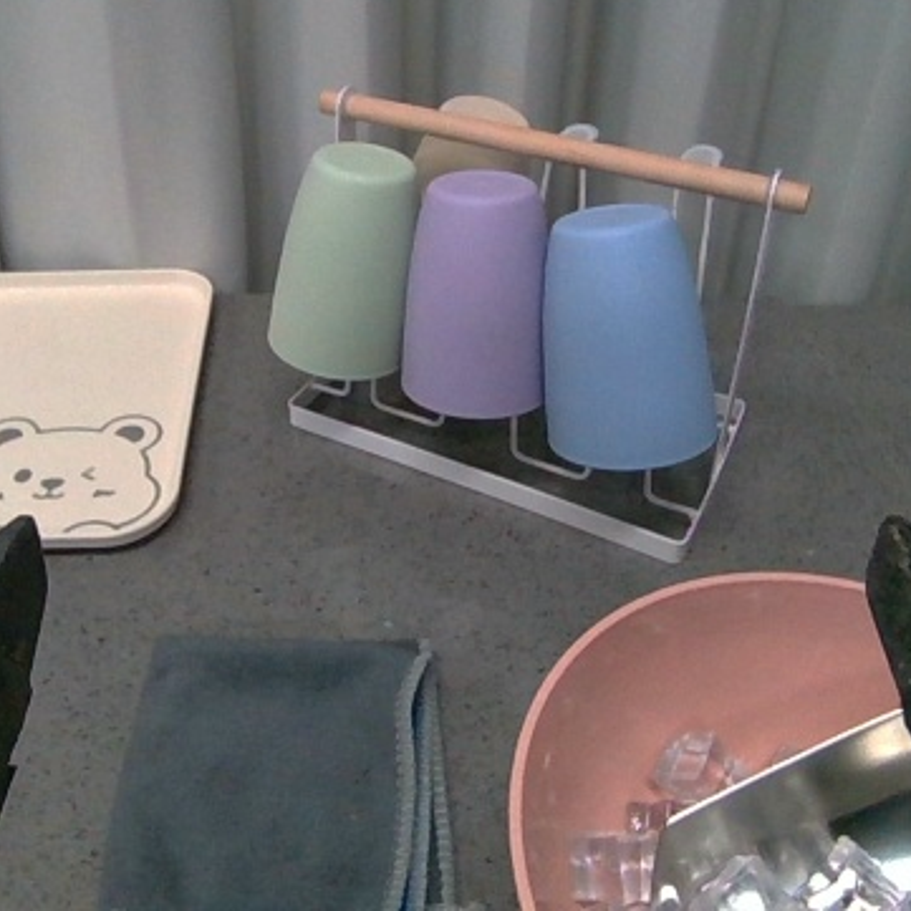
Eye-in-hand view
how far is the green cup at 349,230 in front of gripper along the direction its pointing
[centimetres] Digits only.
36.8
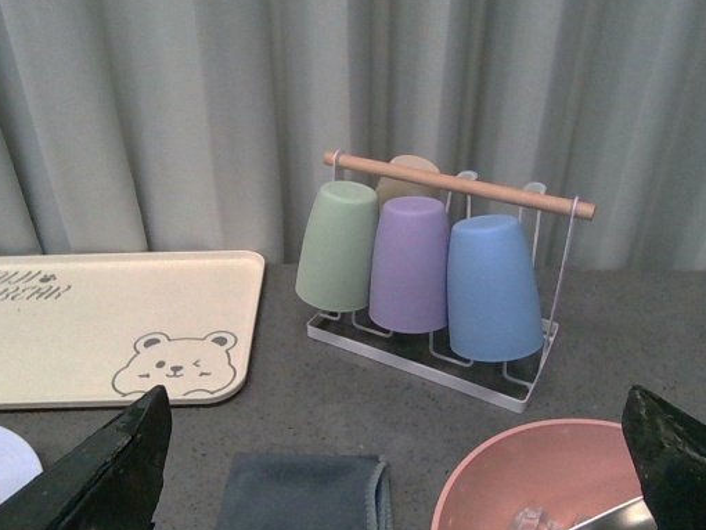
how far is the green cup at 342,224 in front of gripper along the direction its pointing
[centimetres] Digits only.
36.7
